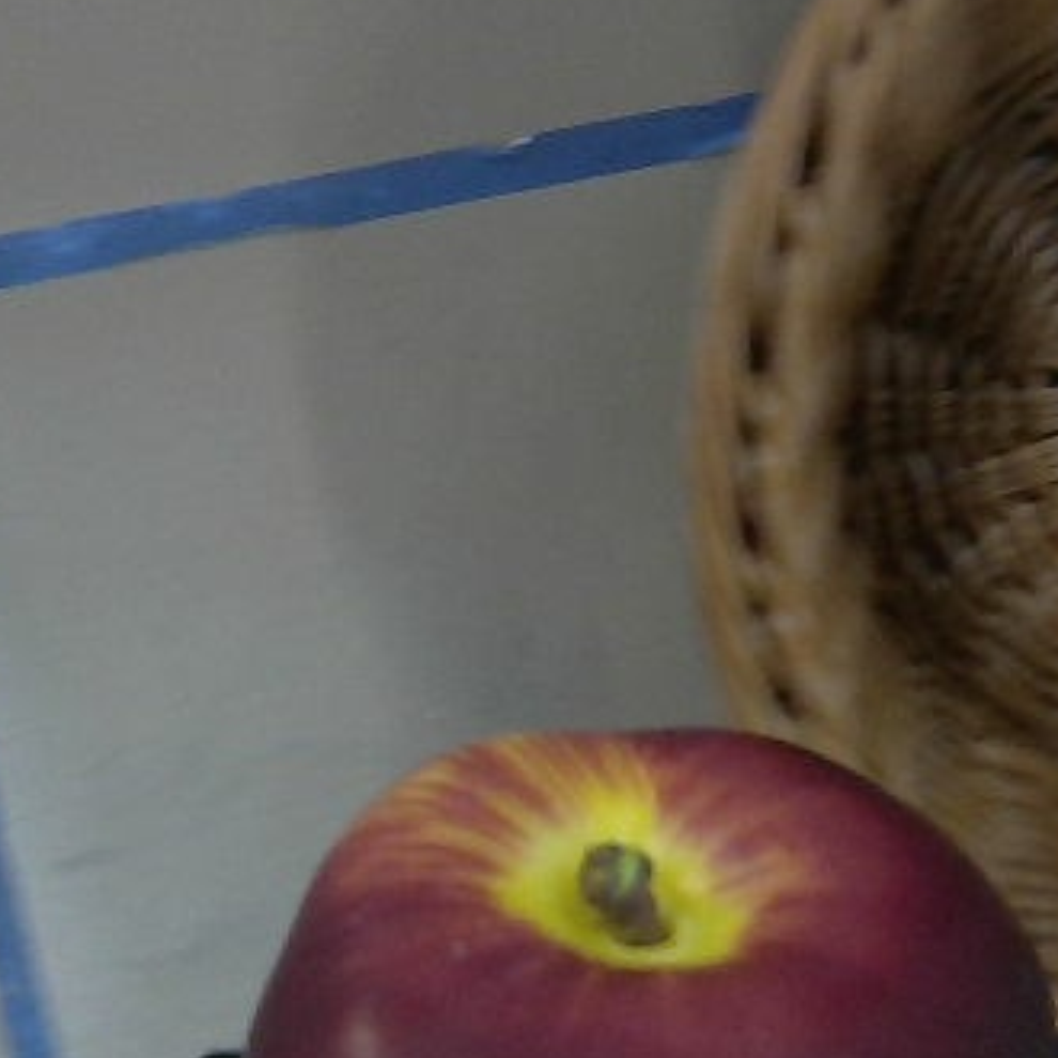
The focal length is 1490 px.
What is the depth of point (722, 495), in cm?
22.0
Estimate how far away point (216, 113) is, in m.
0.279
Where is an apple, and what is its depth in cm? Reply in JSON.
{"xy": [646, 1030], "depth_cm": 11.2}
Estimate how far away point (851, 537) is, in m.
0.280
